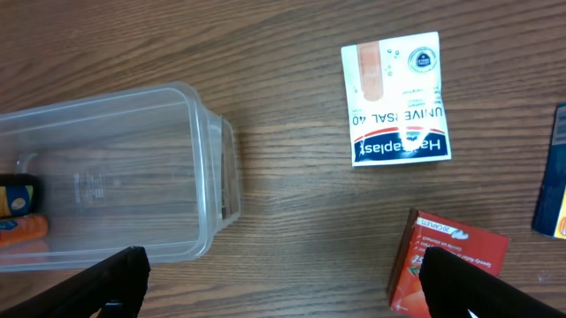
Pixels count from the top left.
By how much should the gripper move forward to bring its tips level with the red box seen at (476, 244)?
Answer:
About 106 mm along the axis.
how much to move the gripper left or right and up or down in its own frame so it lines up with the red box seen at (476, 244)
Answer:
Move 154 mm to the right and 85 mm down.
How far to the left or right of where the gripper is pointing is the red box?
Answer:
Should be 154 mm to the right.
